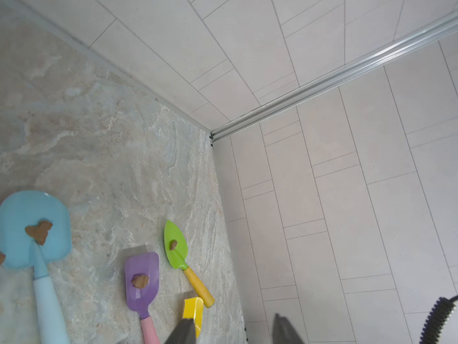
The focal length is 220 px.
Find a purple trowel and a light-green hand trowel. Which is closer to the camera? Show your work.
Purple trowel: pixel (141, 266), depth ≈ 37.6 cm
Light-green hand trowel: pixel (175, 244), depth ≈ 46.3 cm
Compare the depths: 37.6 < 46.3
Answer: purple trowel
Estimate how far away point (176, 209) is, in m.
0.510
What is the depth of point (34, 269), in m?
0.259
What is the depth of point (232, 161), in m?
0.807
